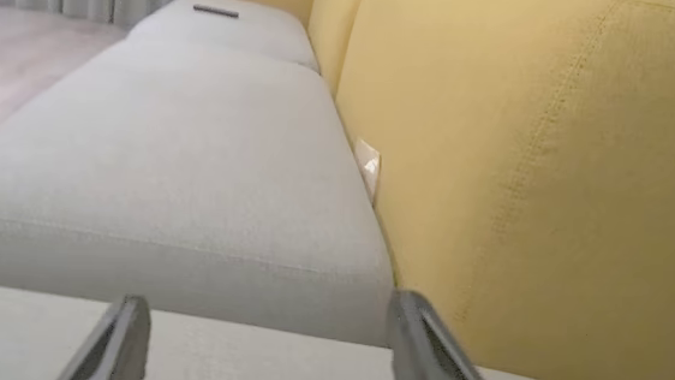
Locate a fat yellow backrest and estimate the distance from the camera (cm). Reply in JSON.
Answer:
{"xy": [572, 146], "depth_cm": 53.5}

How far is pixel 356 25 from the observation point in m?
1.536

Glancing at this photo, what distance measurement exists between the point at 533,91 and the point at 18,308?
45.8cm

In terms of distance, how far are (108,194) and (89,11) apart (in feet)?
10.950

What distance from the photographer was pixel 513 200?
1.844ft

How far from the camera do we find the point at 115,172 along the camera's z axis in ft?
2.206

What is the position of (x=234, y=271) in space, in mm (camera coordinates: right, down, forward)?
(-108, 85, 610)

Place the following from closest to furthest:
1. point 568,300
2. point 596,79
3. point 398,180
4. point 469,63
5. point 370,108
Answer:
1. point 596,79
2. point 568,300
3. point 469,63
4. point 398,180
5. point 370,108

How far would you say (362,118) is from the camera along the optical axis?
1188mm

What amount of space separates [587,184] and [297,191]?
0.342 metres

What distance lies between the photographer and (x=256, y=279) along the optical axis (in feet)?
2.016

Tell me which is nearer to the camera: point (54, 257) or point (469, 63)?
point (54, 257)

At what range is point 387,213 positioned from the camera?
0.845m

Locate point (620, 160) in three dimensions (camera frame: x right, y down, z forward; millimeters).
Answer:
(235, -23, 535)

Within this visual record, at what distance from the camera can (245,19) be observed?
204.6 centimetres

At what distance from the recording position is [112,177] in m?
0.662

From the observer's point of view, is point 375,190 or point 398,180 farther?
point 375,190

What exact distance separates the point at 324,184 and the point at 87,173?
312 millimetres
